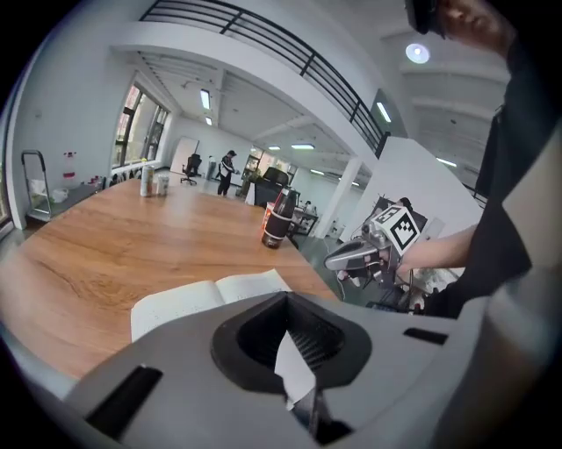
The surface at 219,115 is at a depth of 3.66 meters.
The estimated depth of the surface at 181,123 from the camera is 3.84 meters.
The surface at 190,196 sits 0.69 meters from the camera.
From where the picture was taken, the surface at 406,231 is about 0.19 meters away.
The actual distance between the surface at 406,231 and the surface at 262,180 is close to 1.58 meters.
The surface at 300,153 appears at a camera distance of 4.96 meters.
